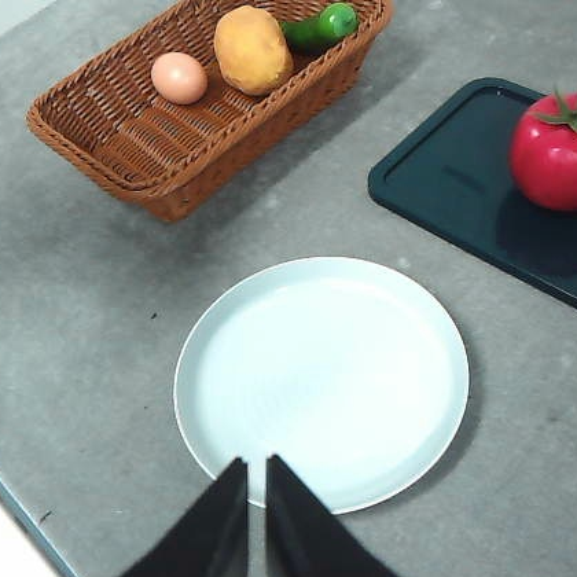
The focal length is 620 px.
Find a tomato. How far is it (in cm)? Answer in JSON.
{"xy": [576, 150], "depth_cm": 39.2}
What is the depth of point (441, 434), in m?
0.361
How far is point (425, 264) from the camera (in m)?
0.444
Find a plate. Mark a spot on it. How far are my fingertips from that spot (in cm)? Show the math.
Where the fingertips would meet: pixel (259, 476), depth ≈ 12.3 cm
Plate: pixel (322, 381), depth ≈ 40.4 cm
Ahead = object depth − fingertip depth = 40.4 − 12.3 = 28.1 cm
Right of the fingertips ≈ 4.4 cm
Down from the fingertips ≈ 0.5 cm
Distance = √(ahead² + right² + down²) = √(28.1² + 4.4² + 0.5²) = 28.4 cm
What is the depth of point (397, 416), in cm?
37.9
